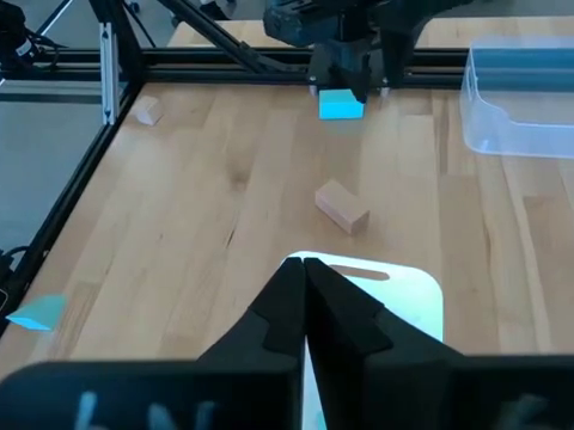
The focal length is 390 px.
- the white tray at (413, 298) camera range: 14.2 in
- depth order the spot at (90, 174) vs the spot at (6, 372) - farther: The spot at (90, 174)
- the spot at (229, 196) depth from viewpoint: 20.1 in
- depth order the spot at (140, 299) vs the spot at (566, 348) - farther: The spot at (140, 299)
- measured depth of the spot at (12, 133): 72.5 in
